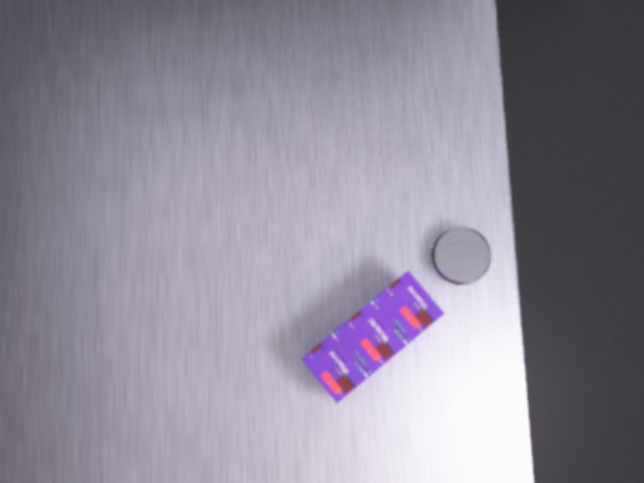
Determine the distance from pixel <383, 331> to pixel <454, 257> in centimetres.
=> 16.2
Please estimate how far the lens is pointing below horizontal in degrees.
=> 79
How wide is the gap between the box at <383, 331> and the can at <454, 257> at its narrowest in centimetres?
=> 3.9
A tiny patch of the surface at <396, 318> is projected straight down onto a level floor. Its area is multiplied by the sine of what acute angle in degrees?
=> 90
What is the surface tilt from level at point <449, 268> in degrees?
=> 1
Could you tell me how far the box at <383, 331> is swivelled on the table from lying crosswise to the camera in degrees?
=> 39
